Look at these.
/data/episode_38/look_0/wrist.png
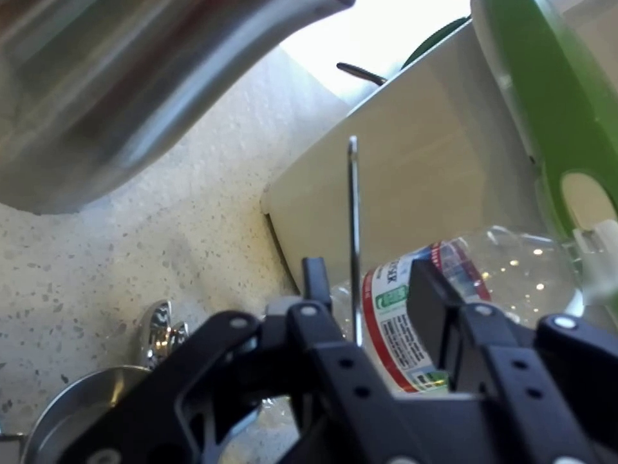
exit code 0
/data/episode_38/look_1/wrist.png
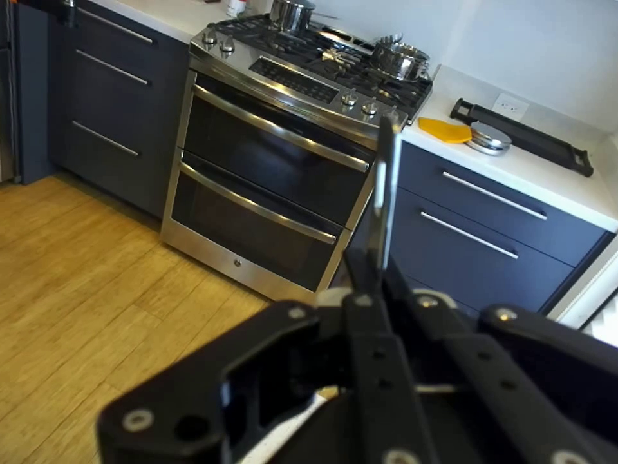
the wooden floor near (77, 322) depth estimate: 164.4 cm.
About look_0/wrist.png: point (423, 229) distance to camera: 28.4 cm.
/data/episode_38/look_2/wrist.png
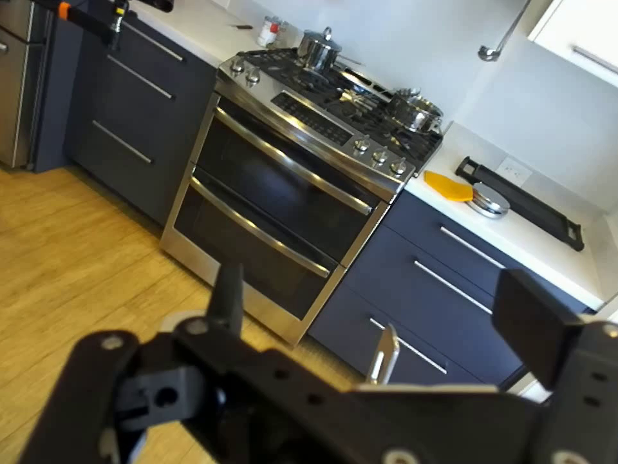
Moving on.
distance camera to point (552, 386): 13.2 cm.
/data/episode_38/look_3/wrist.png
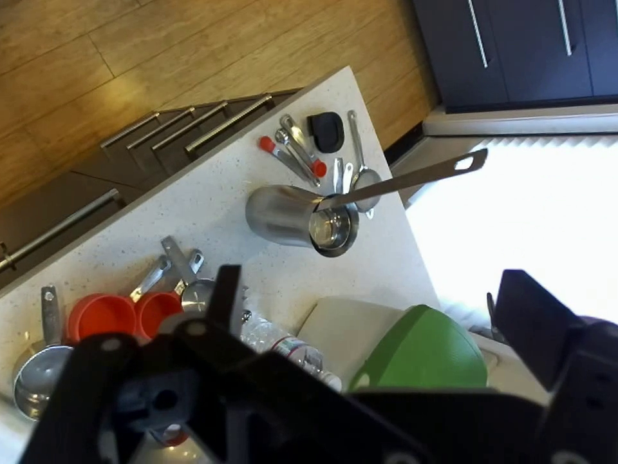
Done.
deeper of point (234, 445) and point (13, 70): Point (13, 70).
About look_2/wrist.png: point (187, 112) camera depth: 189.3 cm.
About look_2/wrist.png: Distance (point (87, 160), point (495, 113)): 189.3 cm.
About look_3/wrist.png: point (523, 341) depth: 14.6 cm.
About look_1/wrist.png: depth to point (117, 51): 180.6 cm.
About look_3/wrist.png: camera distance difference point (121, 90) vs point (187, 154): 64.8 cm.
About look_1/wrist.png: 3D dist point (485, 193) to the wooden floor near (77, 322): 145.0 cm.
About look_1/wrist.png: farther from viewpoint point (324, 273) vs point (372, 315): Point (324, 273).
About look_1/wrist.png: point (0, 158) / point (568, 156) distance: 232.8 cm.
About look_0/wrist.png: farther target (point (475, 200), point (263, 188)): Point (263, 188).
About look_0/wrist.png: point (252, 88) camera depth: 43.0 cm.
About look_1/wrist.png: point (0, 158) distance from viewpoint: 204.1 cm.
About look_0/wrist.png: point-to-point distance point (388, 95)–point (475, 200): 8.9 cm.
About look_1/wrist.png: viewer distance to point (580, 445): 7.5 cm.
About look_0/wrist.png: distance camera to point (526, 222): 24.7 cm.
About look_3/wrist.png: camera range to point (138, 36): 136.5 cm.
